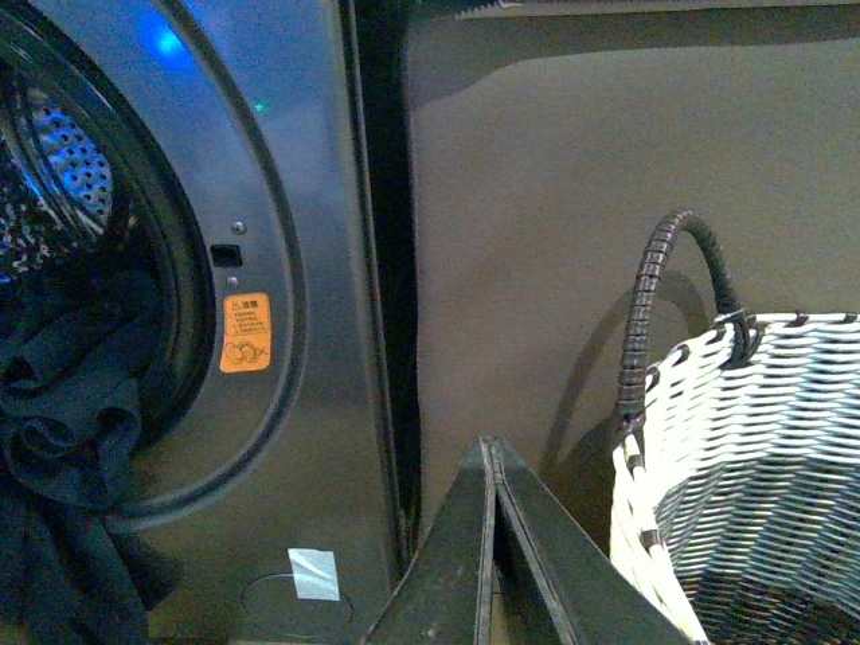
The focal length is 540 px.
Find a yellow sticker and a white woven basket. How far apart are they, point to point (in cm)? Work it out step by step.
Yellow sticker: at (245, 332), depth ≈ 36.9 cm
White woven basket: at (753, 458), depth ≈ 39.9 cm
Difference across the image ≈ 38.2 cm
Depth difference = 39.9 − 36.9 = 3.0 cm
Distance = √(difference across the image² + depth difference²) = √(38.2² + 3.0²) = 38.3 cm
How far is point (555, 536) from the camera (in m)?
0.072
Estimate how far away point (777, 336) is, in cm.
33.9
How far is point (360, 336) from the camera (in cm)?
36.3
